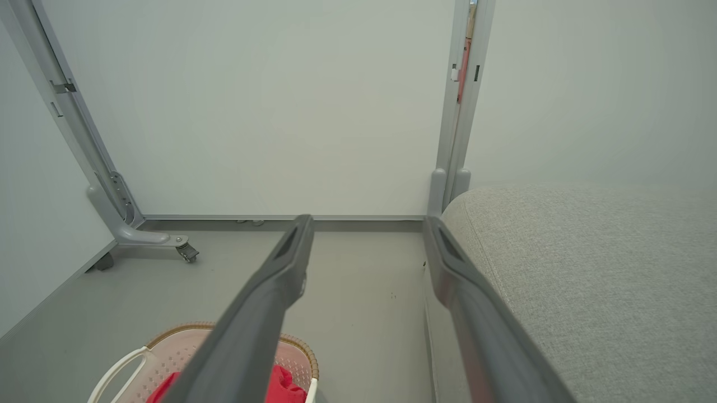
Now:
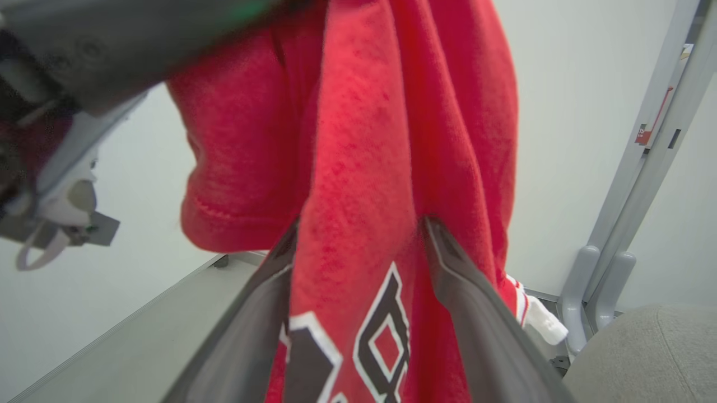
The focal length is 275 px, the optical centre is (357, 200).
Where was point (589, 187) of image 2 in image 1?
[427, 122]
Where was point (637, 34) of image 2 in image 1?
out of view
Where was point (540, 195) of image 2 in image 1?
[395, 134]
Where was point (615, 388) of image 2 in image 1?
hidden
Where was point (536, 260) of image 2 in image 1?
[404, 189]
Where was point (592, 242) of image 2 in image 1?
[439, 166]
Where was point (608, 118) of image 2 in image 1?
[429, 63]
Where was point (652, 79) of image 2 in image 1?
[455, 27]
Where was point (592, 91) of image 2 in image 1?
[414, 41]
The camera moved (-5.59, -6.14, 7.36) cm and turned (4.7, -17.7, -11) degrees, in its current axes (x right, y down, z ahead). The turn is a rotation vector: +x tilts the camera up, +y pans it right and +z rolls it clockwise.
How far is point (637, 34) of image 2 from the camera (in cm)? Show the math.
Same point in image 1: out of view, so can't triangulate
Depth ≈ 42.4 cm
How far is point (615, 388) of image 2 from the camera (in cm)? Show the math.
Same point in image 1: hidden, so can't triangulate
Depth ≈ 28.8 cm
